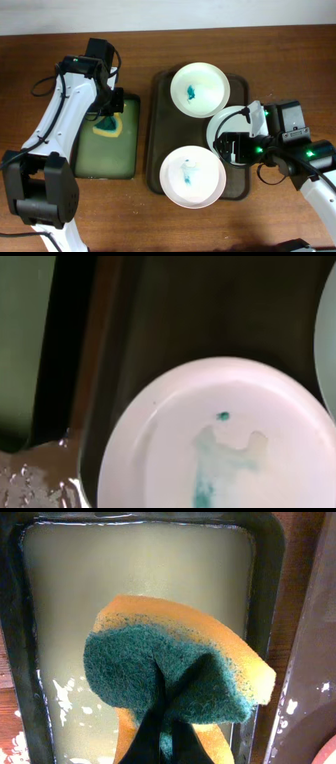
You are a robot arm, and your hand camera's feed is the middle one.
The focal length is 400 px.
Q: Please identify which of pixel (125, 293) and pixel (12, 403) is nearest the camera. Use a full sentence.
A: Of pixel (125, 293) and pixel (12, 403), the shallower in depth is pixel (125, 293).
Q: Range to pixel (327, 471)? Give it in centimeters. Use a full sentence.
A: The depth of pixel (327, 471) is 23.5 centimetres.
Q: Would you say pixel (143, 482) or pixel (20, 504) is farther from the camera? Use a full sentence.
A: Between pixel (143, 482) and pixel (20, 504), the one lying at greater depth is pixel (20, 504).
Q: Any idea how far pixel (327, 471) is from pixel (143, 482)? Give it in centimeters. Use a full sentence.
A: A string stretched from pixel (327, 471) to pixel (143, 482) would measure 14.2 centimetres.
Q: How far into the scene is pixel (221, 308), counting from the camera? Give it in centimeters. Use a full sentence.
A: The distance between the lens and pixel (221, 308) is 29.6 centimetres.
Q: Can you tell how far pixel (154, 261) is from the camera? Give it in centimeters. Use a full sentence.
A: The z-distance from the camera to pixel (154, 261) is 33.4 centimetres.
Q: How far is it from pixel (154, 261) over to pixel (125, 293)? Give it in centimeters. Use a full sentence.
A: Measured in 3D, the distance from pixel (154, 261) to pixel (125, 293) is 3.8 centimetres.
